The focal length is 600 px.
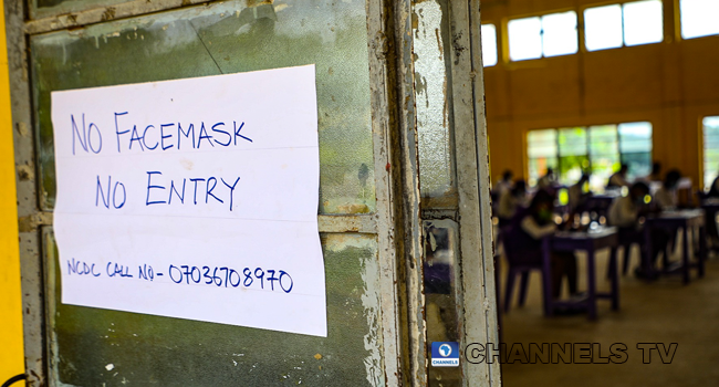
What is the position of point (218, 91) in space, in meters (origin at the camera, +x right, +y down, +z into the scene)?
(-0.31, -0.23, 1.34)

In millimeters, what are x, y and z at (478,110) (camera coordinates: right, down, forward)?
(252, -177, 1276)

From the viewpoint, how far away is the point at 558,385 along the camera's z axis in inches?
128

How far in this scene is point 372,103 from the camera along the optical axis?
1.18 meters

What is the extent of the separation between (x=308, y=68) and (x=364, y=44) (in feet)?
0.43

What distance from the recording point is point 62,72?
5.08 feet

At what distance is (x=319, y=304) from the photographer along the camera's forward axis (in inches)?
50.0

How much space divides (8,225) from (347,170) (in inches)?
43.3

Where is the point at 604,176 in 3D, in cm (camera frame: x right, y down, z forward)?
(524, -37, 1291)

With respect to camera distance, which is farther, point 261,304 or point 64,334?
point 64,334

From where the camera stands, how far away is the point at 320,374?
4.28 feet

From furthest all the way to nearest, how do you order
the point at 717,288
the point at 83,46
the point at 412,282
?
1. the point at 717,288
2. the point at 83,46
3. the point at 412,282

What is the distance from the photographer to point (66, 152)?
1541 mm

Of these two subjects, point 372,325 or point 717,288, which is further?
point 717,288

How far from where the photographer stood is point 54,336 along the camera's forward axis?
1.63m

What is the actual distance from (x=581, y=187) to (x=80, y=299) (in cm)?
822

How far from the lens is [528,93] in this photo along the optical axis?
12969 millimetres

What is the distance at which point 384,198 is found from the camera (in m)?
1.17

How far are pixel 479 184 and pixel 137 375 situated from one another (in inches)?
38.7

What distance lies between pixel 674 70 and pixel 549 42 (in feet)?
8.04

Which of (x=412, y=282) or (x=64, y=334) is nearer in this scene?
(x=412, y=282)

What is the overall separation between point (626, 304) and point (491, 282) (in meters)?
4.24

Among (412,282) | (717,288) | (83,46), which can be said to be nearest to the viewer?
(412,282)
